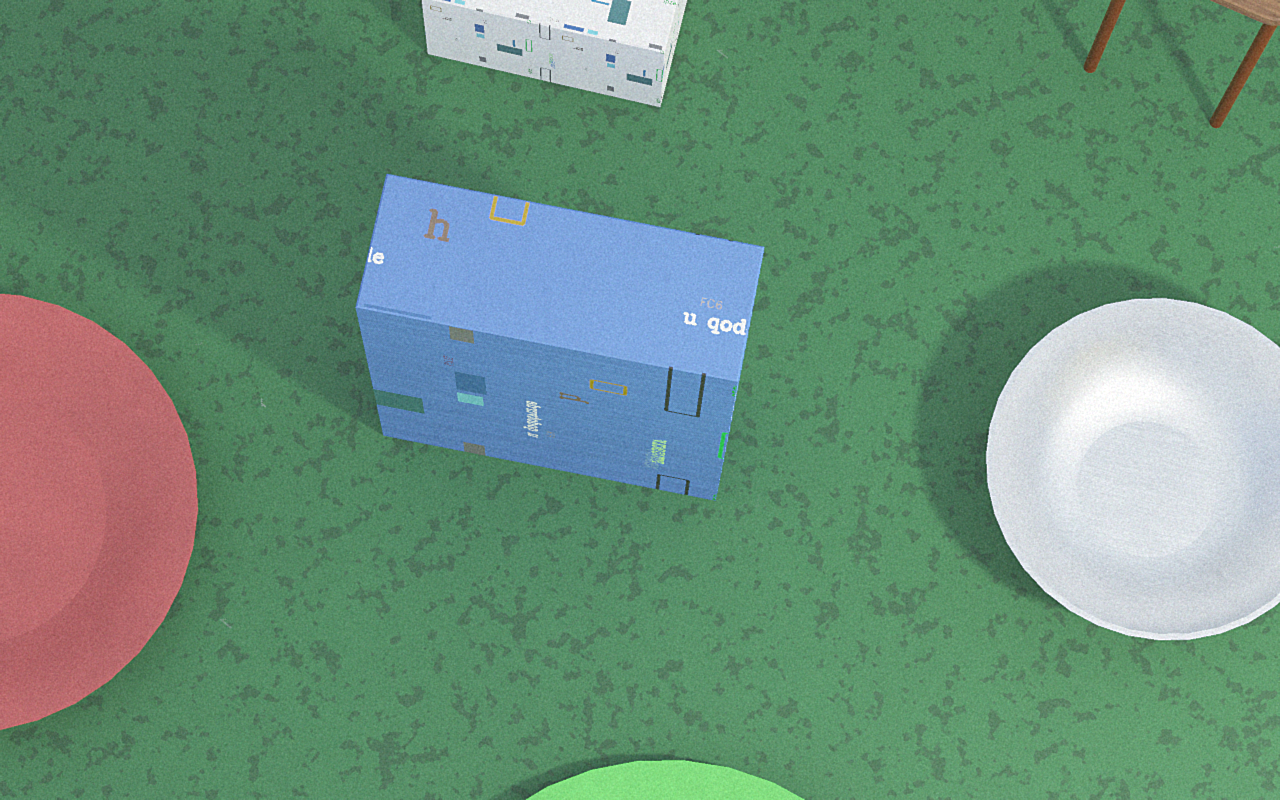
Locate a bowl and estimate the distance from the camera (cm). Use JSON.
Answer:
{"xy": [1145, 468], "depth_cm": 161.9}

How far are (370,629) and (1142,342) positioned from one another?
41.5 centimetres

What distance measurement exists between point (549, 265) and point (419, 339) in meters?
0.07

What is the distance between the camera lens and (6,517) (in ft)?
5.25

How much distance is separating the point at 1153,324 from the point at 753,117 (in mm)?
236

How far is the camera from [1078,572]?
159.5cm

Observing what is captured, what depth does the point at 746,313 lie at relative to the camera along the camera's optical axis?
1409mm

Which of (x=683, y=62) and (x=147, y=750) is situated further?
(x=683, y=62)

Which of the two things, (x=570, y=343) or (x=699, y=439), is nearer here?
(x=570, y=343)

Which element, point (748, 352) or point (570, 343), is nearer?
point (570, 343)

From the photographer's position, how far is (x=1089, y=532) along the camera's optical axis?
5.280ft

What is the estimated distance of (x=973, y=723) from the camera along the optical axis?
158.6 cm

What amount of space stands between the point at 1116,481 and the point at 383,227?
1.393 feet

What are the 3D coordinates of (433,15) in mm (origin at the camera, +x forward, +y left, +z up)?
(1621, 105, 195)

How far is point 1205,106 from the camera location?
167.7 centimetres

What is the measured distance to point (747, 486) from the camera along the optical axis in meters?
1.62

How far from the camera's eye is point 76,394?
1612mm

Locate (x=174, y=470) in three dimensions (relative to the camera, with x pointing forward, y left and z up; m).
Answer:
(1.592, 0.232, -0.035)
